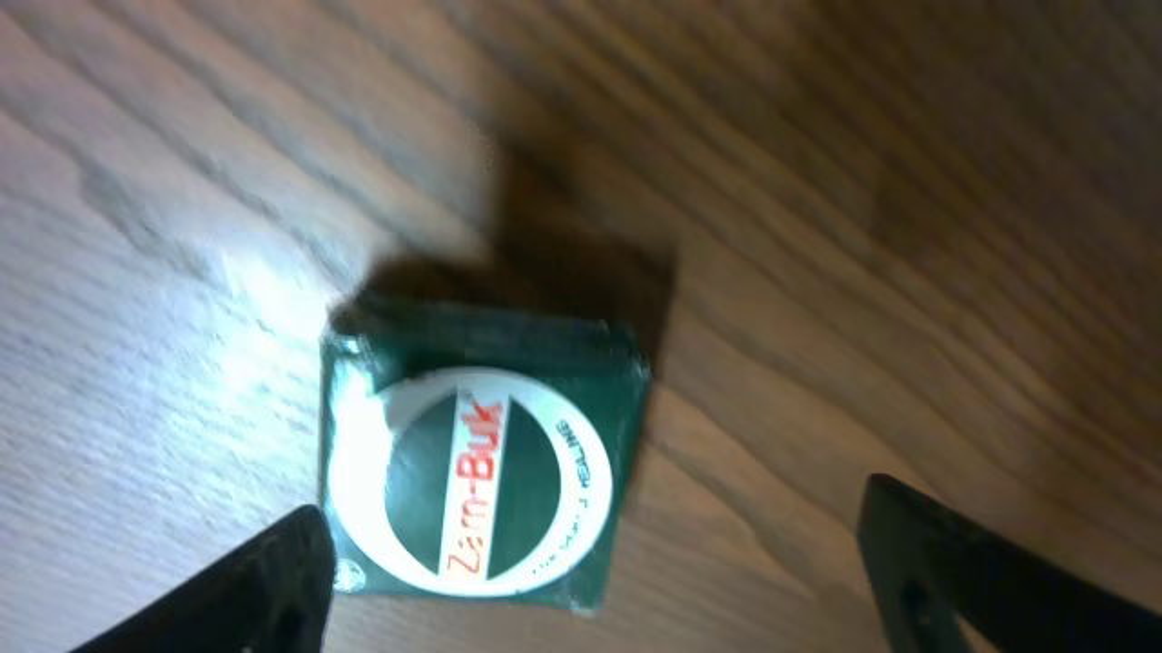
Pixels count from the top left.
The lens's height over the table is 12.5 cm.
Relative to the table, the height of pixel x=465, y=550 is 3.3 cm.
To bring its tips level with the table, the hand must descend 5.0 cm.
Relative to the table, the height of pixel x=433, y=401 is 3.0 cm.
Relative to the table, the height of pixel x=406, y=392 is 3.0 cm.
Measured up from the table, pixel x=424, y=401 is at 3.0 cm.
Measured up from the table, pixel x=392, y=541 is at 3.3 cm.
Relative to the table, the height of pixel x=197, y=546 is 0.0 cm.
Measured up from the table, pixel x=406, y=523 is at 3.3 cm.
